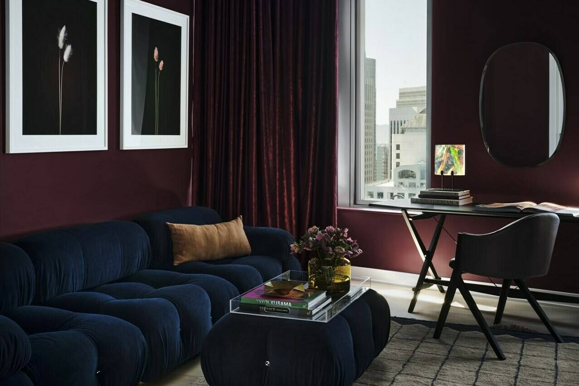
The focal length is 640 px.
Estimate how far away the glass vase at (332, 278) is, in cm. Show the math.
Edge pixels: (308, 274), (351, 274)
Actual size ≈ 22.4 cm
Size in the image = 351 − 308 = 43 px
Distance from the camera = focal length × actual size / size in the image = 640 × 22.4 / 43 = 333.4 cm
